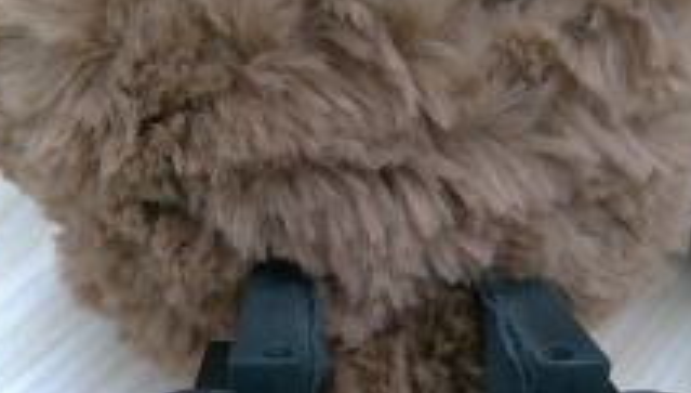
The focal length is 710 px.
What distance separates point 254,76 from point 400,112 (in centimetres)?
1.7

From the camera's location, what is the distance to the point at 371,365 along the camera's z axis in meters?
0.095

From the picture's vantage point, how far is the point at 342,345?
0.094 m

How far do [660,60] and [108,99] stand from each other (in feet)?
0.214

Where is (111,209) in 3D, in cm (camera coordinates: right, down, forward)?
(-3.0, 0.2, 9.0)

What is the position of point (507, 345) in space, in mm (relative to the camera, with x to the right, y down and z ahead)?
(19, 17, 82)

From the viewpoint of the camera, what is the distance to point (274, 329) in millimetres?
80

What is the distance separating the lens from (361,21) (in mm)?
80

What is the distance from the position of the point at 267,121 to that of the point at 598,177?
0.139 ft

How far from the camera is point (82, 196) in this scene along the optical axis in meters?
0.091

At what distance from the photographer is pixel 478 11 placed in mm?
83

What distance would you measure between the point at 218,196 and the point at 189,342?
0.032m

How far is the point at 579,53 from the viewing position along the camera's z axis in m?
0.084

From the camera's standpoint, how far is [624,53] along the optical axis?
8.6cm

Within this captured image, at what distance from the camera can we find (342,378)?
95 millimetres

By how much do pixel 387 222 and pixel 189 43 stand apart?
0.031m

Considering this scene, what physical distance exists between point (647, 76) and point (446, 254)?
0.104 ft

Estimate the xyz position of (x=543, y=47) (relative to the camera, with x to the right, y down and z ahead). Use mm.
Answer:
(22, -17, 83)
